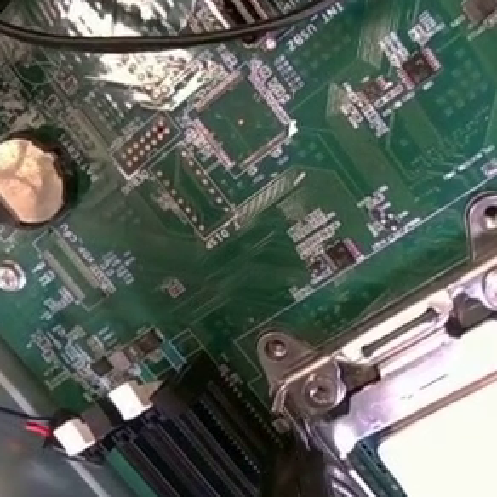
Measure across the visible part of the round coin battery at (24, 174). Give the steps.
Actual size ≈ 2.0 cm
Edge pixels: (24, 138), (24, 223)
Size in the image = 223 - 138 = 85 px
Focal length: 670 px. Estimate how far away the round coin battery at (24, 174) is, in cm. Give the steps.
Distance = focal length × actual size / size in the image = 670 × 2.0 / 85 = 15.8 cm
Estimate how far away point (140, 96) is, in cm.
14.5
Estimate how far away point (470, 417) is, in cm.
14.4
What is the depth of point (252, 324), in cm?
15.9
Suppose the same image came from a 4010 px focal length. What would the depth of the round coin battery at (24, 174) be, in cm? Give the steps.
Distance = focal length × actual size / size in the image = 4010 × 2.0 / 85 = 94.4 cm
